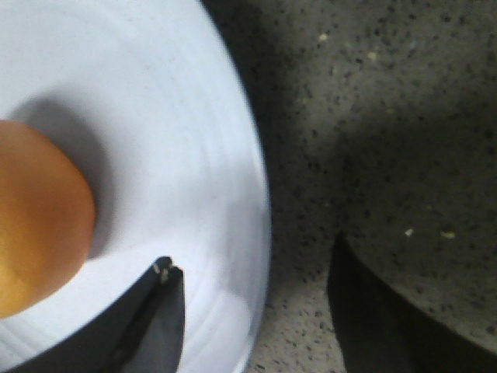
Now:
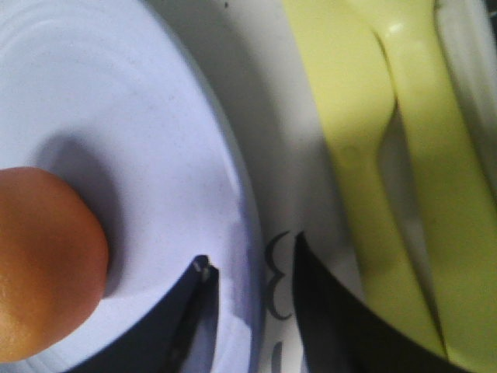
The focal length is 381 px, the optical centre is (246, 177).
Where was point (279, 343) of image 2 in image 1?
out of view
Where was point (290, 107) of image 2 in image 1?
out of view
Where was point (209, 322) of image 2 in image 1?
on the gripper
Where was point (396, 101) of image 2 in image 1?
out of view
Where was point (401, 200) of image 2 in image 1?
out of view
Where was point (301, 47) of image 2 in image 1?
out of view
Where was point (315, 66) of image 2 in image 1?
out of view
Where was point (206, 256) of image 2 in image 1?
on the gripper
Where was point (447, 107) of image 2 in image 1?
out of view
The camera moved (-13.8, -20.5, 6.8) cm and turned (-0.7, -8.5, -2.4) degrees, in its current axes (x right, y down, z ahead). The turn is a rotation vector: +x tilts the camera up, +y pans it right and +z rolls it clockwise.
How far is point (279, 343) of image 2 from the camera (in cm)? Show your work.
In image 1: out of view, so can't triangulate
Estimated depth ~ 13.3 cm
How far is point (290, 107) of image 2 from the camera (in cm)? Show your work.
In image 1: out of view, so can't triangulate
Estimated depth ~ 11.6 cm
